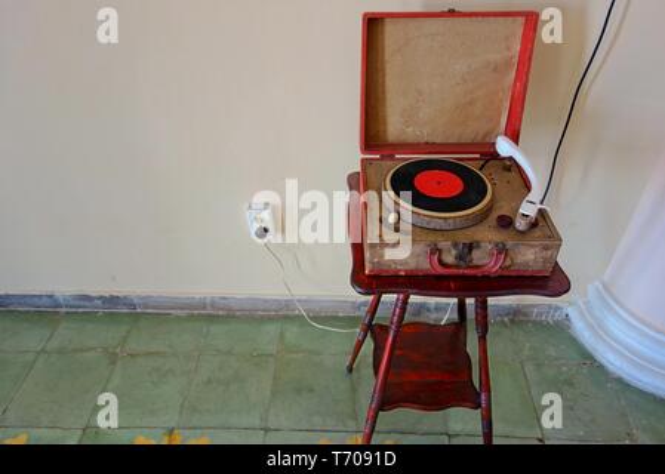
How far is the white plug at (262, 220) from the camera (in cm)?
146.7
